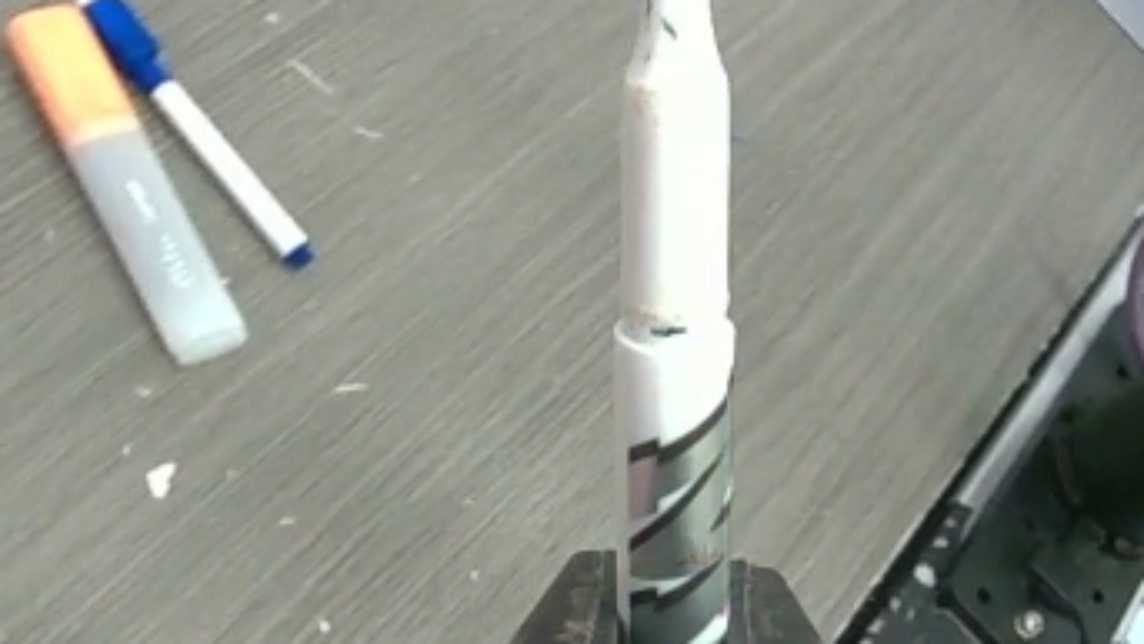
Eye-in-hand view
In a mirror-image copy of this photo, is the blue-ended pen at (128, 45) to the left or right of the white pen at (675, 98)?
Right
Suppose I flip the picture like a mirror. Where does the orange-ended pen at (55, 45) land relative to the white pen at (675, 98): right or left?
Right
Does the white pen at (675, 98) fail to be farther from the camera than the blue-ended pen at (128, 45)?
Yes
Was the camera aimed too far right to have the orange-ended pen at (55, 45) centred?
Yes
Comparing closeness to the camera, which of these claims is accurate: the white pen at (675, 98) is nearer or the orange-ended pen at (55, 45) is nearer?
The white pen is nearer
